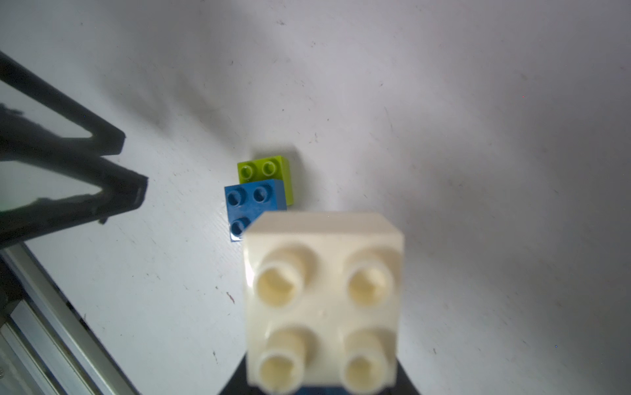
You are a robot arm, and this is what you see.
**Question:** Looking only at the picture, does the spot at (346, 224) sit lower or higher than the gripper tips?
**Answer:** The spot at (346, 224) is higher in the picture.

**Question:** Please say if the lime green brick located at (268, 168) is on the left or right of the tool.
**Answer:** Left, that's it.

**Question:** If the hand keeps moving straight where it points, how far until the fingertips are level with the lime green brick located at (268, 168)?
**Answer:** 2.9 inches or so.

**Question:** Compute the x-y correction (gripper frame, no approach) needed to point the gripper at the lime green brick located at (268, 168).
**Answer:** Shift 1.3 inches left and 1.5 inches up.

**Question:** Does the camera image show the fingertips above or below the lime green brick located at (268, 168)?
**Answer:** The fingertips appear below the lime green brick located at (268, 168) in the camera image.

